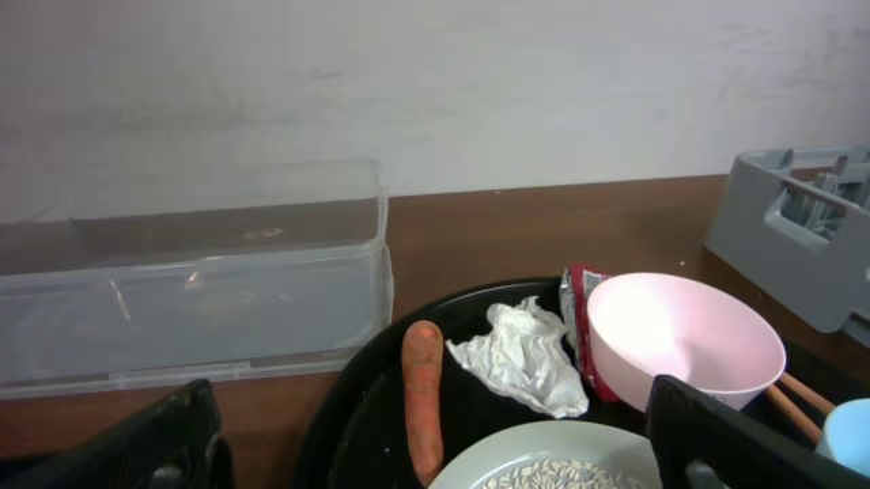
[request] A stop to keep the light-blue cup from being dragged toward the gripper should go on which side of the light-blue cup, right or left, in the camera's view?
[reply] left
[request] If you stood in front of the camera facing into its lens, which hand would be on the side of the light-blue cup: right or left?
[reply] left
